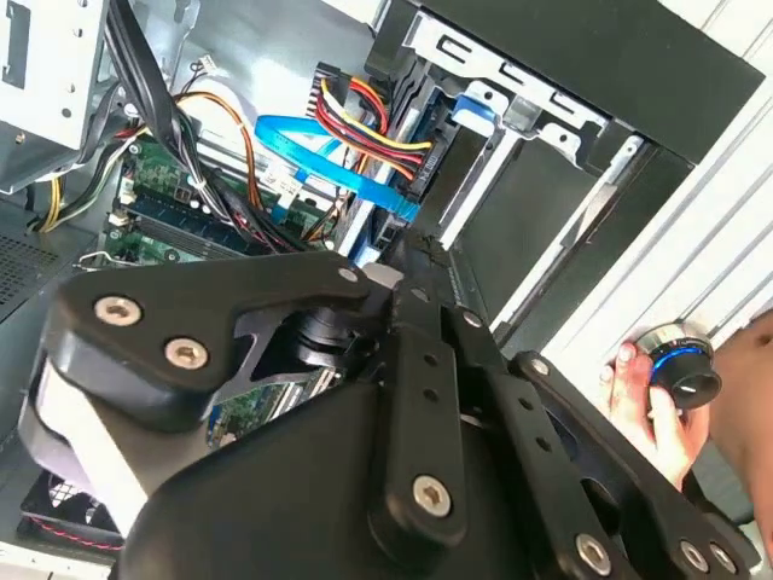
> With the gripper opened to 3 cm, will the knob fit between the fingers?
nope
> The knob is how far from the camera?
42.5 cm
